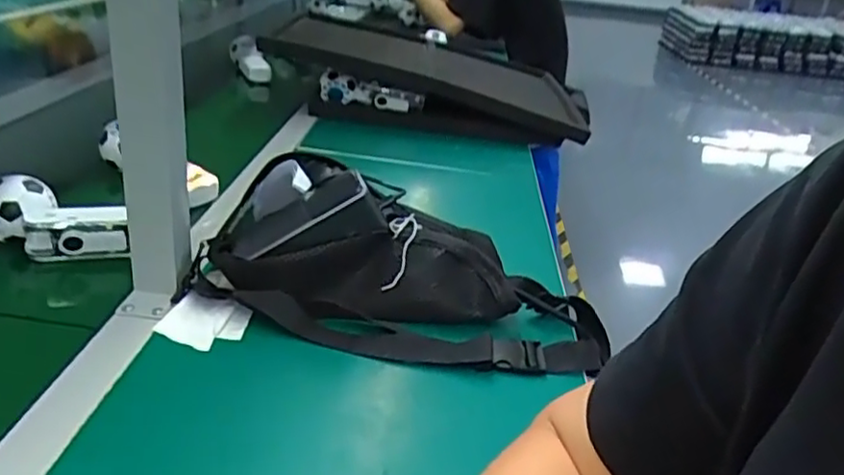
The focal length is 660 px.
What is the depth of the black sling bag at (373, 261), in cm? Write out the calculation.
Edge pixels: (234, 211), (601, 367)
True size ≈ 34.3 cm
Size in pixels = √((601 - 234)² + (367 - 211)²) = 399 px
Depth = focal length × true size / size in pixels = 660 × 34.3 / 399 = 56.7 cm
